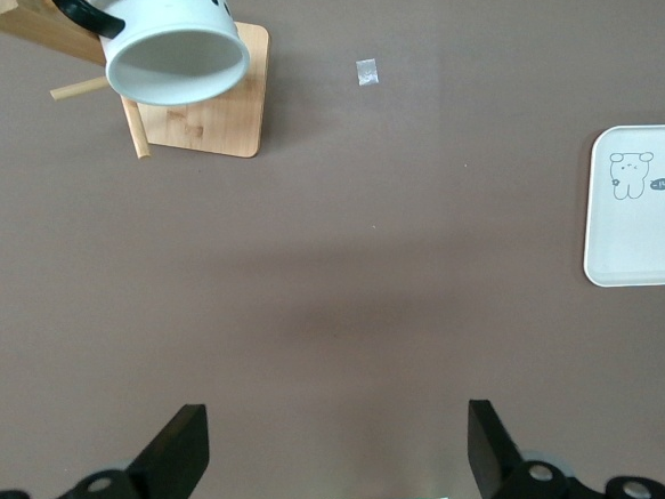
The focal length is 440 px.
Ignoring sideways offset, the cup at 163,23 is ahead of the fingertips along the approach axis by 0.119 m.
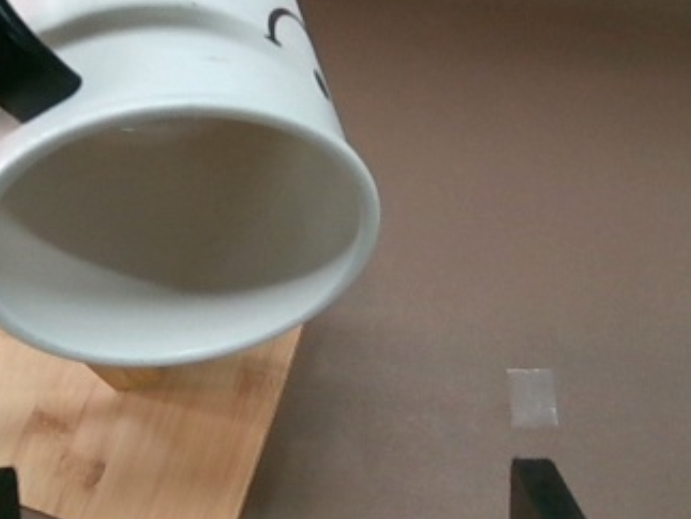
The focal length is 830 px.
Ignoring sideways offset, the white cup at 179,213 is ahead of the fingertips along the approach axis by 0.084 m.
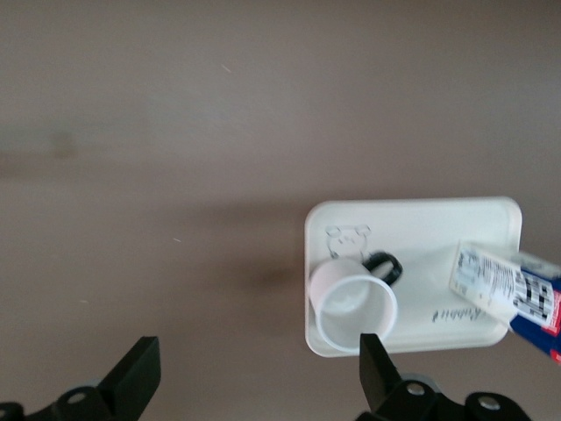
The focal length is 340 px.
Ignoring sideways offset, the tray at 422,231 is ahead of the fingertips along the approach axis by 0.304 m.
